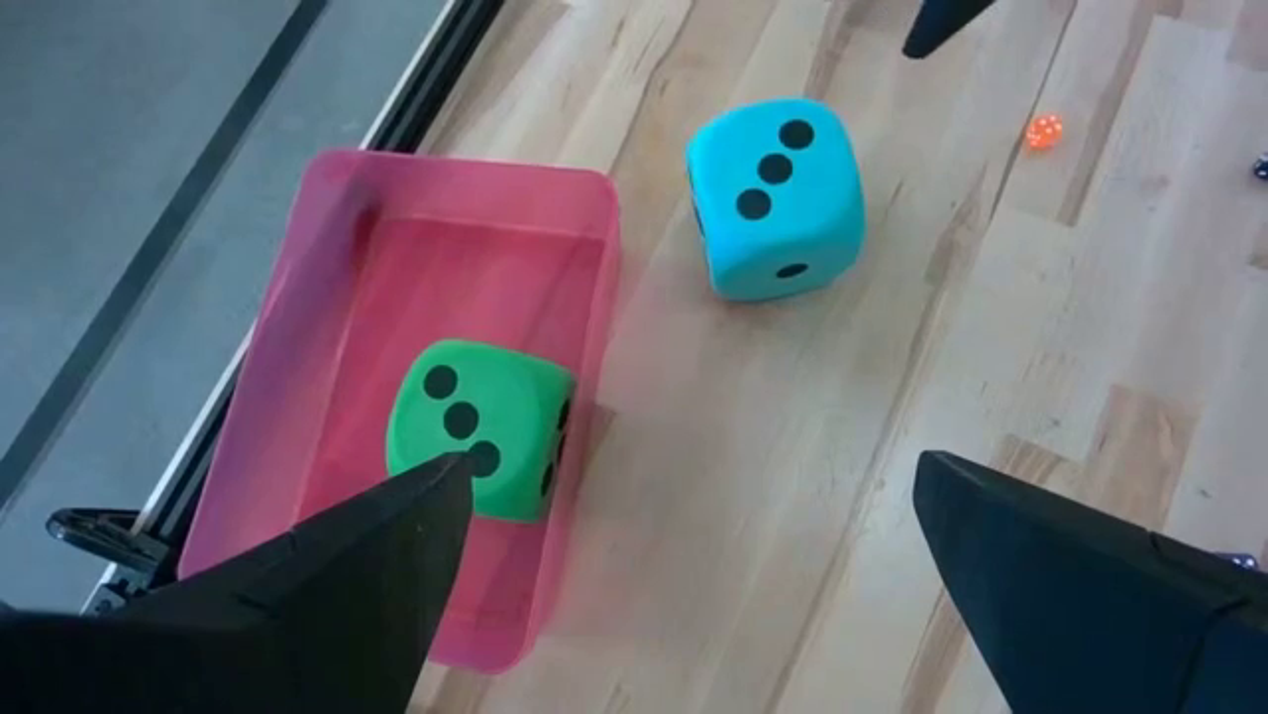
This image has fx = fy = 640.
Query: From where the camera stands, is the translucent pink plastic tray or the die at <773, 167> closer? Answer in a sentence.
Result: The die is in front.
Query: I want to know how far the translucent pink plastic tray at <442, 248> is from the die at <773, 167>. Answer in a sentence.
Result: I'd say 22.0 cm.
Query: How much is the width of the die at <773, 167>? Tell me briefly.
Result: Around 8.1 cm, I'd say.
